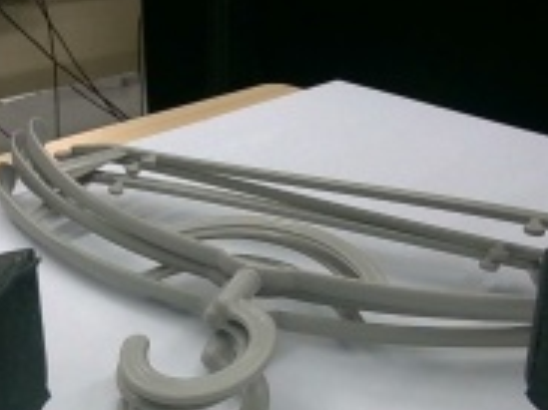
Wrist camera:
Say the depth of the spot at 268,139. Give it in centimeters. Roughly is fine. 57cm
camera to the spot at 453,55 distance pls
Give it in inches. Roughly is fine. 46in
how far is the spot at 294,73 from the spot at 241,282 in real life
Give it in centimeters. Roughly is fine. 121cm
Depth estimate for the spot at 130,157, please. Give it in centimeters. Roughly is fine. 43cm
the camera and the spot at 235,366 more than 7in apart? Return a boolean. true
